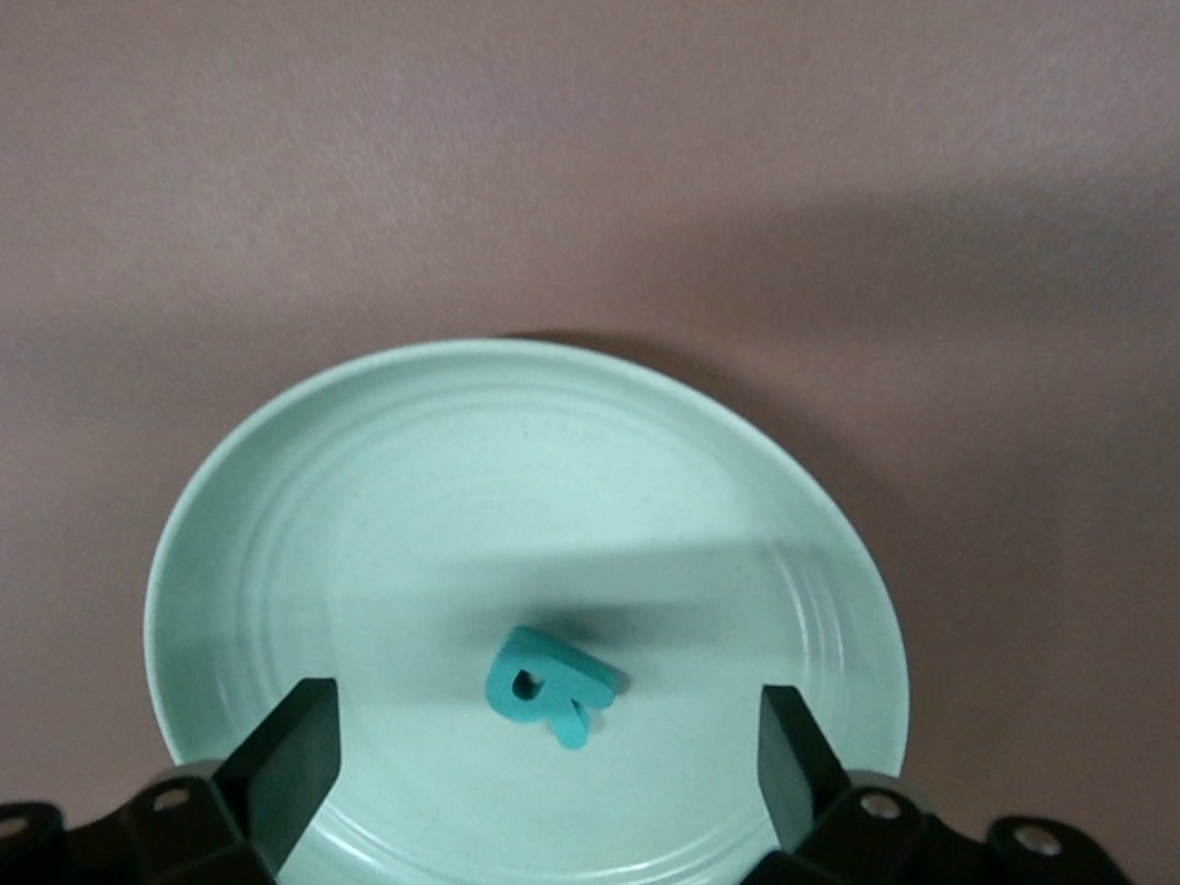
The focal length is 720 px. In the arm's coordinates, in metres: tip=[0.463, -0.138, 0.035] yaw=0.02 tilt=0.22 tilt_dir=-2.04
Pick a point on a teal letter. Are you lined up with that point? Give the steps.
Teal letter: at (548, 684)
Where the gripper would land: (572, 635)
Gap right in the picture ≈ -0.006 m
Gap up in the picture ≈ -0.011 m
Picture right, in the arm's axes = (cos(yaw), sin(yaw)) = (cos(0.02), sin(0.02)) = (1.000, 0.020)
Picture up, in the arm's axes = (-sin(yaw), cos(yaw)) = (-0.020, 1.000)
Move = gap right × picture right + gap up × picture up = -0.006 × (1.000, 0.020) + (-0.011) × (-0.020, 1.000) = (-0.006, -0.011) m
New position = tip + move = (0.463, -0.138) + (-0.006, -0.011) = (0.457, -0.149) m
Length of the move = √((-0.006)² + (-0.011)²) = 0.013 m
Lined up (within 0.02 m)? 0.013 < 0.02, so yes
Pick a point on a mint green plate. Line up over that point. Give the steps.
Mint green plate: at (279, 537)
Where the gripper would land: (572, 635)
Gap right in the picture ≈ -0.080 m
Gap up in the picture ≈ 0.030 m
Picture right, in the arm's axes = (cos(yaw), sin(yaw)) = (cos(0.02), sin(0.02)) = (1.000, 0.020)
Picture up, in the arm's axes = (-sin(yaw), cos(yaw)) = (-0.020, 1.000)
Move = gap right × picture right + gap up × picture up = -0.080 × (1.000, 0.020) + 0.030 × (-0.020, 1.000) = (-0.081, 0.028) m
New position = tip + move = (0.463, -0.138) + (-0.081, 0.028) = (0.382, -0.110) m
Length of the move = √((-0.081)² + 0.028²) = 0.086 m
Lined up already (within 0.02 m)? 0.086 ≥ 0.02, so no
